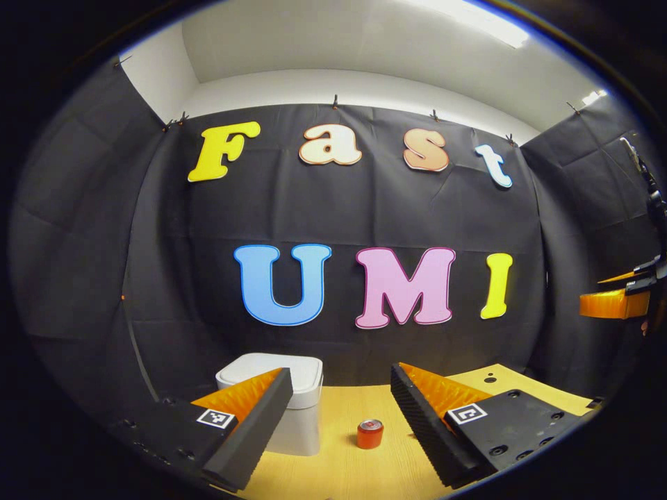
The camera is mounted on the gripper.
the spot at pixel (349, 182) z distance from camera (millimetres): 764
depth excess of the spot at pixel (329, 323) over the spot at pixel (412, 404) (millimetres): 653
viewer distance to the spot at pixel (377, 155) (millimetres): 768
